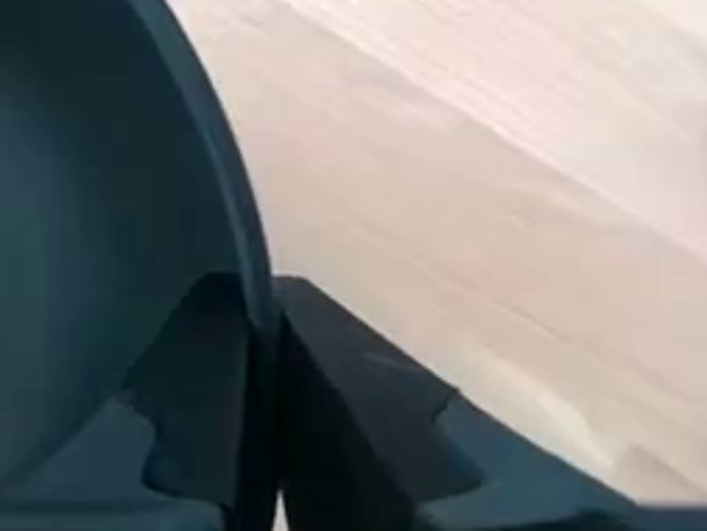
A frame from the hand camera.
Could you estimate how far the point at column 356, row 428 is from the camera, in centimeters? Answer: Depth: 7.3 cm.
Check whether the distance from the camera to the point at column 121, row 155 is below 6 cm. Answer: No.
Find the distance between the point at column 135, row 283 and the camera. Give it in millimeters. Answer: Somewhere near 129 mm.
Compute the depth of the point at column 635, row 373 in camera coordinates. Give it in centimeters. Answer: It's 24.9 cm away.
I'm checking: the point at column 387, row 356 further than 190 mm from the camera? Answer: No.
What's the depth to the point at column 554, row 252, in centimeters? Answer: 24.8 cm, roughly.
